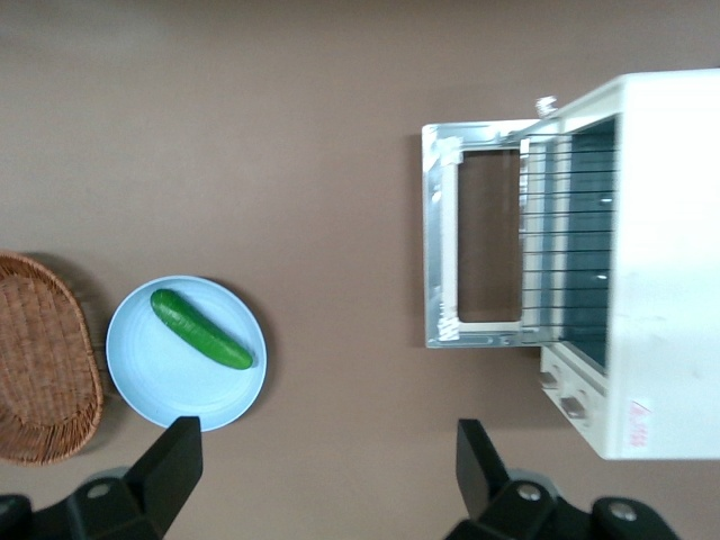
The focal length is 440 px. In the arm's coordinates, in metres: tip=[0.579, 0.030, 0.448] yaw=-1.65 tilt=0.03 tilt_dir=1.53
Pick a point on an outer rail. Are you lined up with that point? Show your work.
Outer rail: pixel (438, 251)
Spot straight below the gripper: (369, 266)
Offset right in the image: about 0.093 m
Offset up in the image: about 0.021 m
Image right, in the arm's axes = (cos(yaw), sin(yaw)) = (cos(-1.65), sin(-1.65)) = (-0.079, -0.997)
Image up, in the arm's axes = (-sin(yaw), cos(yaw)) = (0.997, -0.079)
Move = offset right * image right + offset up * image up = 0.093 * (-0.079, -0.997) + 0.021 * (0.997, -0.079) = (0.014, -0.094) m
Target = tip + move = (0.579, 0.030) + (0.014, -0.094) = (0.593, -0.064) m
Distance to move = sqrt(0.014^2 + (-0.094)^2) = 0.095 m
Lined up (within 0.02 m)? 0.095 >= 0.02, so no
